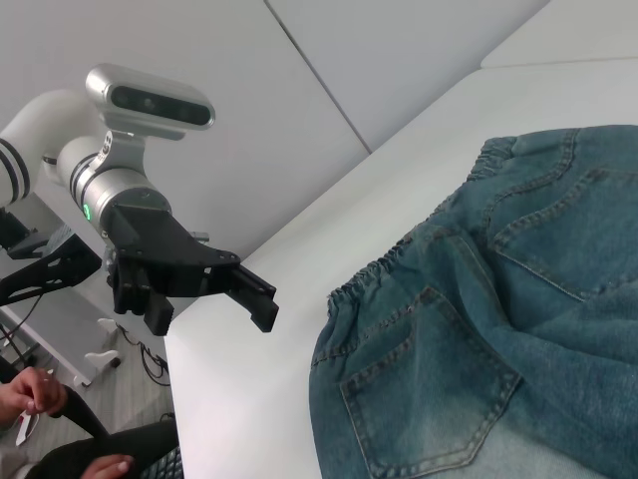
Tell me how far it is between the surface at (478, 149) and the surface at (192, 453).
41.9 centimeters
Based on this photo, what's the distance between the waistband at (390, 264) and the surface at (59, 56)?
46.3 centimeters
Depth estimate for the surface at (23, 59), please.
69.5 centimeters
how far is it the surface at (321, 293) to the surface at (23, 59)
43.6 centimeters
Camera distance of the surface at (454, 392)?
37.6 centimeters
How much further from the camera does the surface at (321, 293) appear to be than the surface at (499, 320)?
22.9 centimeters
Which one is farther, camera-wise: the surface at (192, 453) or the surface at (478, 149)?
the surface at (478, 149)
